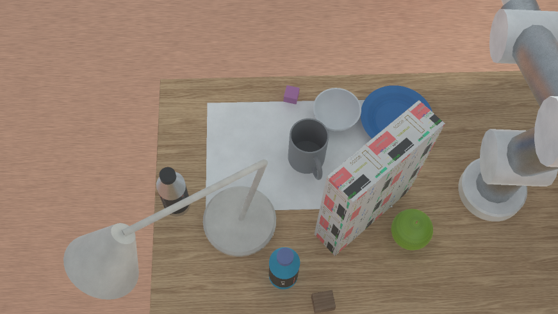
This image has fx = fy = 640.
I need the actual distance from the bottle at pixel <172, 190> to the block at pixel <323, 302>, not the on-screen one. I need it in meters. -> 0.35
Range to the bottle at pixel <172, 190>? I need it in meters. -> 1.20
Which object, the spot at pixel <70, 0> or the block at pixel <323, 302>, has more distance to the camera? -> spot at pixel <70, 0>
